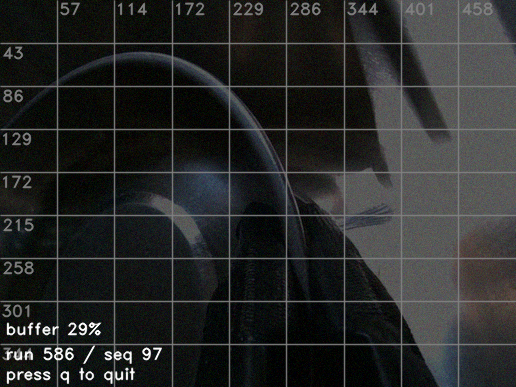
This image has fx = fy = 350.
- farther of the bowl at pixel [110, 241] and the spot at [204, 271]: The bowl at pixel [110, 241].
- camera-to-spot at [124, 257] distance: 144mm.
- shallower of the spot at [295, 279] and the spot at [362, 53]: The spot at [295, 279].
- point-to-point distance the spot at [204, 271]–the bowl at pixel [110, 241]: 53mm.
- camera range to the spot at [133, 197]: 152mm.
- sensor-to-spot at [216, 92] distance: 96mm.
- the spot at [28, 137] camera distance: 154mm.
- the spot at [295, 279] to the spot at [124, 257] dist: 95mm.
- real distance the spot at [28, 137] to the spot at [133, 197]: 55mm.
